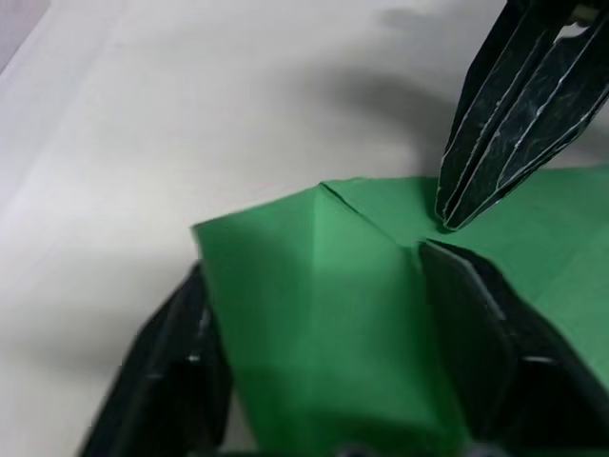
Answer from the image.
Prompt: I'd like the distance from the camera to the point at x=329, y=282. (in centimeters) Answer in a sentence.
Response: Relative to the camera, the point at x=329, y=282 sits at a depth of 9.9cm.

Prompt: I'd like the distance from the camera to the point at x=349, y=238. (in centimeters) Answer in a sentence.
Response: Relative to the camera, the point at x=349, y=238 sits at a depth of 10.5cm.

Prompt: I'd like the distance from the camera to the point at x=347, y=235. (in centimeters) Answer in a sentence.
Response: Relative to the camera, the point at x=347, y=235 sits at a depth of 10.5cm.

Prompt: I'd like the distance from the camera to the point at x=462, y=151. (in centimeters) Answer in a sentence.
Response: Relative to the camera, the point at x=462, y=151 sits at a depth of 10.0cm.

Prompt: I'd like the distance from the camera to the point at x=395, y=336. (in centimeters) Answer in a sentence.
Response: Relative to the camera, the point at x=395, y=336 sits at a depth of 9.0cm.

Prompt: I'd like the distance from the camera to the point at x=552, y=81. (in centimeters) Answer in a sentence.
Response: Relative to the camera, the point at x=552, y=81 sits at a depth of 8.6cm.

